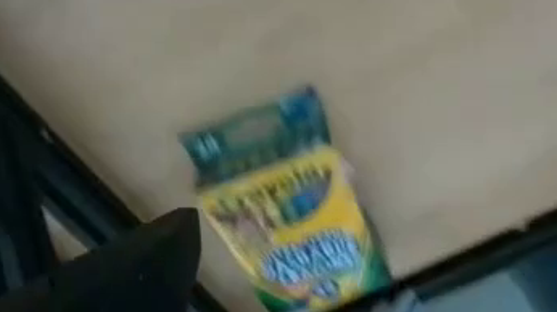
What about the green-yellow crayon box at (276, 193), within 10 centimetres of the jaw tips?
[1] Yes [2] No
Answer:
2
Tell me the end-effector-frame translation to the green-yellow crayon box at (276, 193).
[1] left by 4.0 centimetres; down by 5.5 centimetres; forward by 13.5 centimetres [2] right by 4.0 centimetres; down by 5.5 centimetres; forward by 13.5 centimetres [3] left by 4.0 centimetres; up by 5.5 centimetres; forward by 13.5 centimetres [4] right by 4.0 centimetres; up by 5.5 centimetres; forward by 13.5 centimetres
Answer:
1
